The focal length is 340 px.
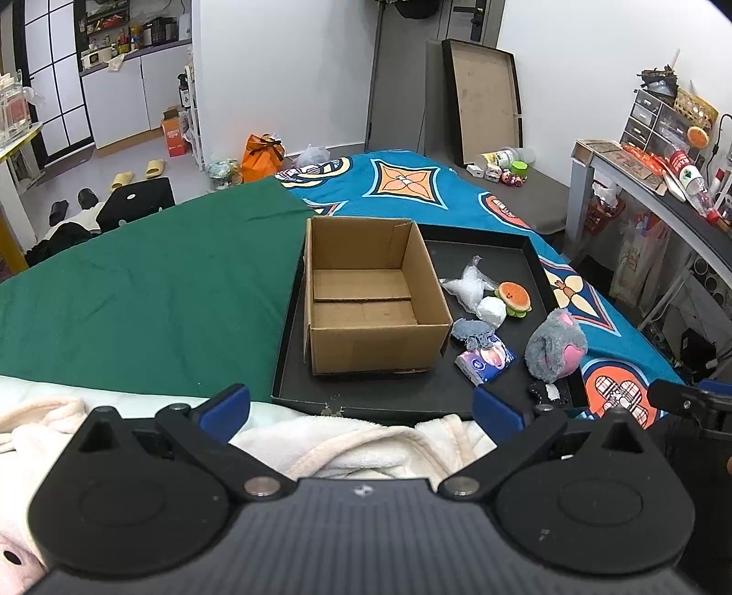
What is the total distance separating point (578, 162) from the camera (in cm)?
52.3

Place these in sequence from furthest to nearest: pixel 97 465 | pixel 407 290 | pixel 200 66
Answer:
pixel 200 66 > pixel 407 290 > pixel 97 465

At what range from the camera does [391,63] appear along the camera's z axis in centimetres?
141.7

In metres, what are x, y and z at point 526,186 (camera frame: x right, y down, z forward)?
(0.501, -0.364, 0.909)

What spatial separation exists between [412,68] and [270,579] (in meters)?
1.758

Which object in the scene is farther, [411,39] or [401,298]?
[411,39]

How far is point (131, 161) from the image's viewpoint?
1.816m

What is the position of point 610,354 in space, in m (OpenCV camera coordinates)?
(0.408, 0.080, 0.446)

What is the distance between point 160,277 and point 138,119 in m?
2.384

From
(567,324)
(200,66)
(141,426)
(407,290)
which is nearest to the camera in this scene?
(141,426)

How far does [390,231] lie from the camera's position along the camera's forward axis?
48.3cm

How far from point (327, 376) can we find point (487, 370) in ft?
0.657

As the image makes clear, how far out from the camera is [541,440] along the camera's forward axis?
72mm

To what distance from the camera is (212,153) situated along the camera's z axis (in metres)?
1.517

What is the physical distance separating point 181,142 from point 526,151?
1.949 m

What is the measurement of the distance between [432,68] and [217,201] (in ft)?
2.266

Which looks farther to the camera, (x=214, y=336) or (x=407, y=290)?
(x=407, y=290)

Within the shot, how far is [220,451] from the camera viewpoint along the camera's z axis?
68 millimetres

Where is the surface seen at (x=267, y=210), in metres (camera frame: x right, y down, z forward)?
(-0.192, -0.193, 0.655)

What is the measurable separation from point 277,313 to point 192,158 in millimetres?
1836

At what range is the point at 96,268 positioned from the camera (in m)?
0.515

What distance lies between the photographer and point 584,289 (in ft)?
1.798

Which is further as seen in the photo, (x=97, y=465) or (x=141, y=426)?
(x=141, y=426)
